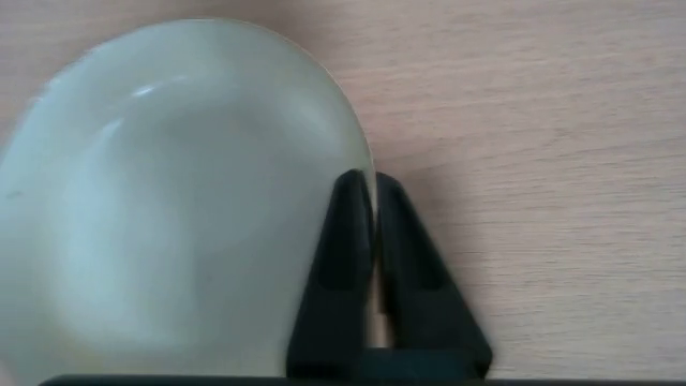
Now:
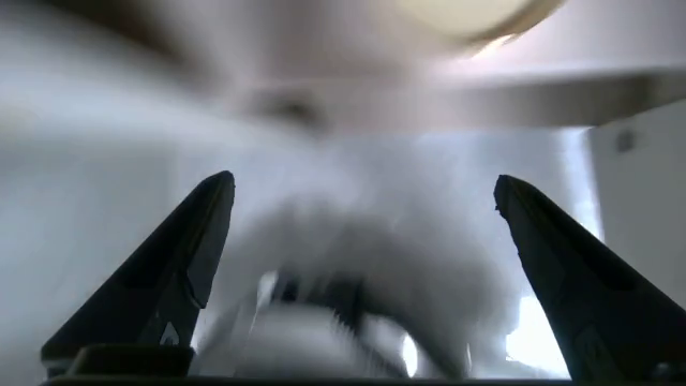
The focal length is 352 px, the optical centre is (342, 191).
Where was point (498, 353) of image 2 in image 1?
out of view
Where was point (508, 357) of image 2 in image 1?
out of view
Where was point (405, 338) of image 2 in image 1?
out of view
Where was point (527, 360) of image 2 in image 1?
out of view
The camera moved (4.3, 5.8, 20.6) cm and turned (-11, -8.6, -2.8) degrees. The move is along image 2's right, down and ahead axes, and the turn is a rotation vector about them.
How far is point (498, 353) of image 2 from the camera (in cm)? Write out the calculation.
In image 1: out of view, so can't triangulate
Depth ≈ 66.5 cm
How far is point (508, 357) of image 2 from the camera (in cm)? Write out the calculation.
In image 1: out of view, so can't triangulate
Depth ≈ 66.2 cm
